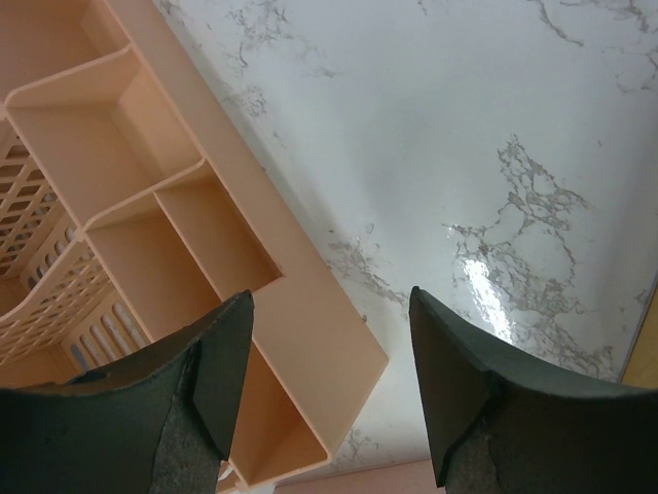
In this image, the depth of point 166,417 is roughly 7.2 cm.
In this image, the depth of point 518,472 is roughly 6.6 cm.
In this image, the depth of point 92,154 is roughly 23.9 cm.
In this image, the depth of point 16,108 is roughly 21.8 cm.
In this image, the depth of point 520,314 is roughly 21.6 cm.
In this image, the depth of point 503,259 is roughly 21.3 cm.
